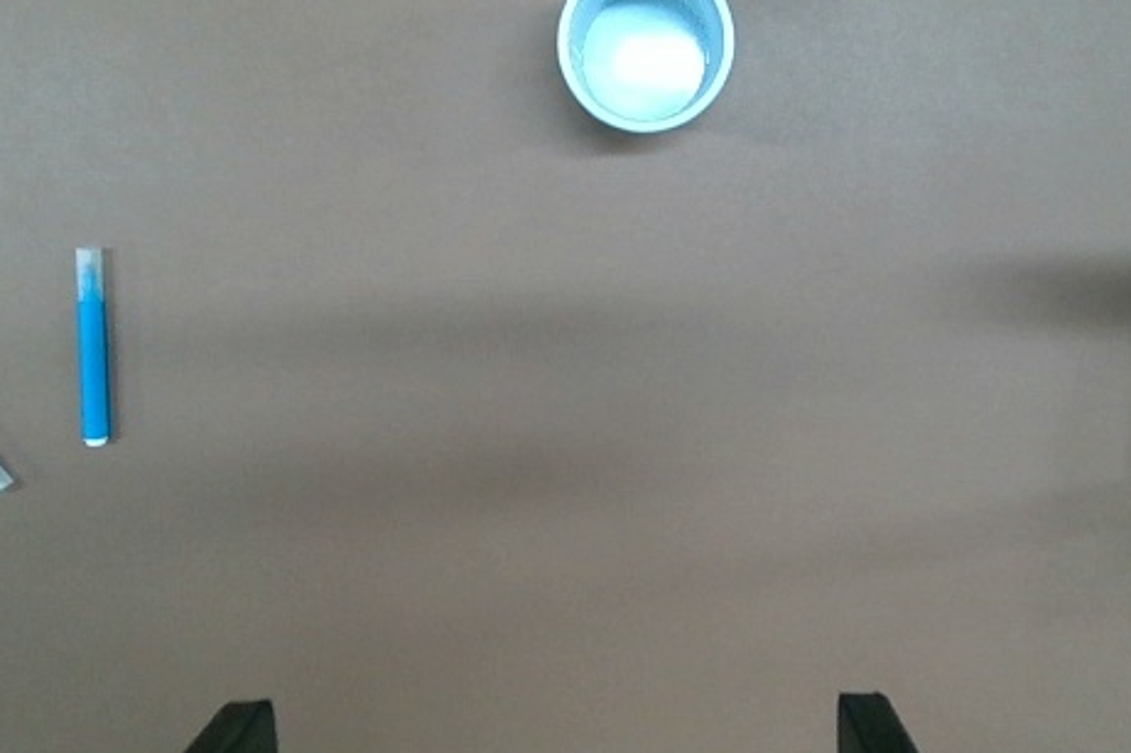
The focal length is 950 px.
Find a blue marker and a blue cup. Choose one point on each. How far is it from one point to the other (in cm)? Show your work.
Blue marker: at (92, 349), depth ≈ 61.6 cm
Blue cup: at (570, 40), depth ≈ 51.1 cm
Offset across the image ≈ 35.8 cm
Depth offset = 61.6 - 51.1 = 10.5 cm
Total distance = √(offset across the image² + depth offset²) = √(35.8² + 10.5²) = 37.3 cm
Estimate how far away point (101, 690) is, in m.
0.68
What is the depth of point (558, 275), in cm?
60.6
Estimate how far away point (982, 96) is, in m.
0.57
